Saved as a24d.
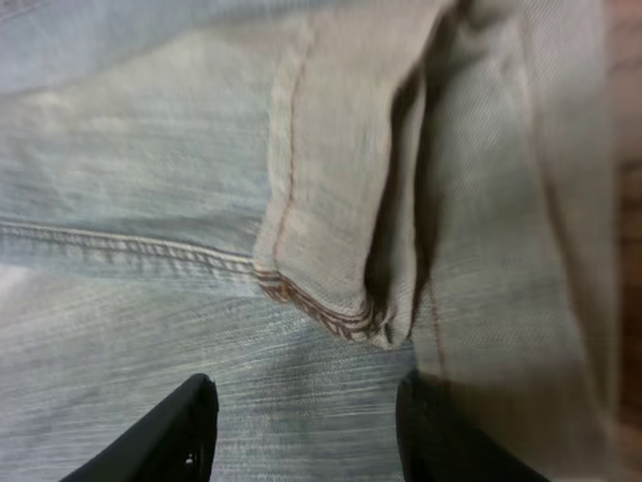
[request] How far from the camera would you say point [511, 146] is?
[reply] about 107 millimeters
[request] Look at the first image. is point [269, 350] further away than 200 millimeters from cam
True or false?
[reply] false
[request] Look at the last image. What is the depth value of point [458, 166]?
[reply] about 112 millimeters
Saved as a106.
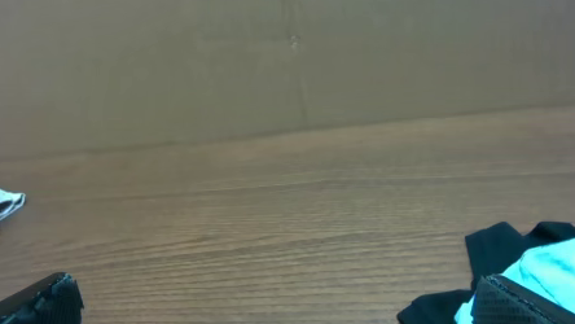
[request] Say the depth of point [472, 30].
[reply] about 546 millimeters
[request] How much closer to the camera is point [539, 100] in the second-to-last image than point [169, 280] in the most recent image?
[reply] 303 millimeters
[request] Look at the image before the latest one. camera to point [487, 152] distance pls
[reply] about 109 millimeters
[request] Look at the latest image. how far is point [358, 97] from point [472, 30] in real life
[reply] about 174 millimeters
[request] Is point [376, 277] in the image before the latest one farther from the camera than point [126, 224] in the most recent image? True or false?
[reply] false
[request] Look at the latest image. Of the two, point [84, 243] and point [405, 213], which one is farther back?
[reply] point [84, 243]
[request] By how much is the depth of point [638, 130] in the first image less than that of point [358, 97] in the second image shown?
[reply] 524 millimeters
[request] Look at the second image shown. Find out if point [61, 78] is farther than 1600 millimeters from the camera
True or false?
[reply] false
